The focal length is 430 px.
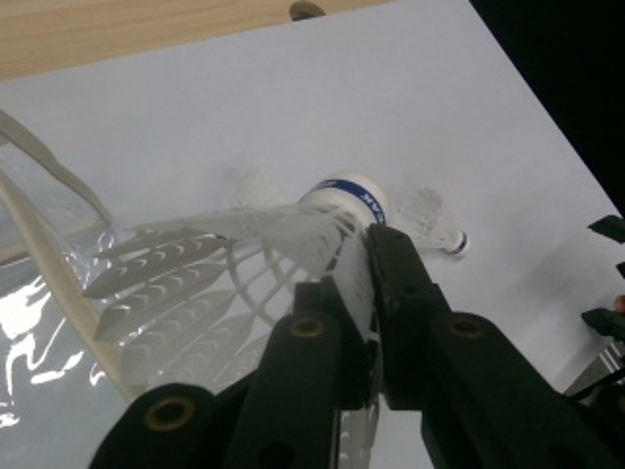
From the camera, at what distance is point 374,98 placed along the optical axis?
1.573ft

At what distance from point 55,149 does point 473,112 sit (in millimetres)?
457

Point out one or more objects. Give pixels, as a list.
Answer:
- shuttlecock (297,235)

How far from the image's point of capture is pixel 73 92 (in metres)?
0.368

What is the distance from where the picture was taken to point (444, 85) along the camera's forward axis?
525mm

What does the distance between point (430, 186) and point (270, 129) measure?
0.185m

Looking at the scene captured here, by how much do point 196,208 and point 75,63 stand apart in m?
0.182

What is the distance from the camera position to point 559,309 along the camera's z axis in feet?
1.551

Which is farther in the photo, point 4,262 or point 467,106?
point 467,106

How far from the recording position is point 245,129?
1.352 feet

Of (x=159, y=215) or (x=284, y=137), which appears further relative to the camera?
(x=284, y=137)

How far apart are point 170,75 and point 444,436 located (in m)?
0.413

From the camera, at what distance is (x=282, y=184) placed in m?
0.408

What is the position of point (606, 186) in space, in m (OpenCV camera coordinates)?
(0.469, -0.076, 0.662)

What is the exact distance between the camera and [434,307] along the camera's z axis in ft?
0.257

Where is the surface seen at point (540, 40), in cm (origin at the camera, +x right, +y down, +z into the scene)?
(35.3, -30.2, 64.6)

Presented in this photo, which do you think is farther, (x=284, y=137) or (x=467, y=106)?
(x=467, y=106)

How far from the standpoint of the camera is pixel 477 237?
466 mm
